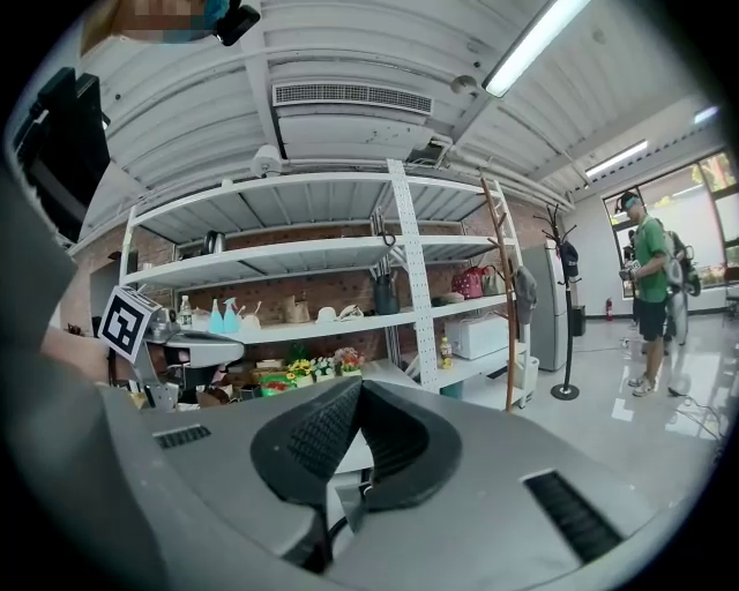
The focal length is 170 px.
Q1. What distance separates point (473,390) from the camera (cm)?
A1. 132.1 cm

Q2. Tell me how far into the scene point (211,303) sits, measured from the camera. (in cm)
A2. 127.7 cm

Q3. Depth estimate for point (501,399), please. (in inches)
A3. 42.6 in

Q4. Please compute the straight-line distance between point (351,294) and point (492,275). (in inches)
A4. 45.5 in

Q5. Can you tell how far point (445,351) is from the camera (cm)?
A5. 102.9 cm

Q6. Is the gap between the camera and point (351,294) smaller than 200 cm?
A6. yep

